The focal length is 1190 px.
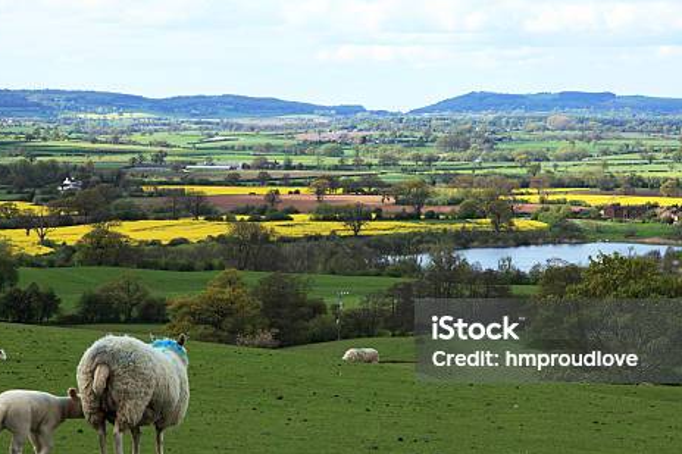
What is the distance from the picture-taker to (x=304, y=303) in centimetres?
6763

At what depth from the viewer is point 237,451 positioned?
21.6 metres

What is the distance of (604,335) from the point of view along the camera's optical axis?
49519 millimetres

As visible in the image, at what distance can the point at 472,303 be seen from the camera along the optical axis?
70251 millimetres

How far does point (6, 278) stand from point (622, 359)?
46.0m

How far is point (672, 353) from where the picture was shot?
47902 mm

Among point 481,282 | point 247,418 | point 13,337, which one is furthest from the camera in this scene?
point 481,282

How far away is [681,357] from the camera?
47964 millimetres

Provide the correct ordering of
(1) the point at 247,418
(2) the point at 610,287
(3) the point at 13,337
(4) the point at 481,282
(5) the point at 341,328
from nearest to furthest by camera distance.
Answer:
(1) the point at 247,418 → (3) the point at 13,337 → (2) the point at 610,287 → (5) the point at 341,328 → (4) the point at 481,282

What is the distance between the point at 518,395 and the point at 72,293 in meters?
48.6

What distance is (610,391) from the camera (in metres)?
39.0

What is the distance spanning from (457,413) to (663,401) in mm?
8943

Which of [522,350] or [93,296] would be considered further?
[93,296]

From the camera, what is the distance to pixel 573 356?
4813cm

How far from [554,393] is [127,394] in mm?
20770

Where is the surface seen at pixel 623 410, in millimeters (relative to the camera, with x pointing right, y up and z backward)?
(7682, -4990, -32335)

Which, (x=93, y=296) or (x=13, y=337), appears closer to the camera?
(x=13, y=337)

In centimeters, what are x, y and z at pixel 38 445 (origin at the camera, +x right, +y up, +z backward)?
(-471, -341, -1849)

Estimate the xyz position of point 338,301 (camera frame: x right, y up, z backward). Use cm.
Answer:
(-14, -478, -7595)

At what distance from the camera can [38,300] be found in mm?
68224

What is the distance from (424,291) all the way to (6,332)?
36122 millimetres

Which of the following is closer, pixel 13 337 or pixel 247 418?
pixel 247 418

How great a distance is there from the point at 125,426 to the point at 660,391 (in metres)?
27.4
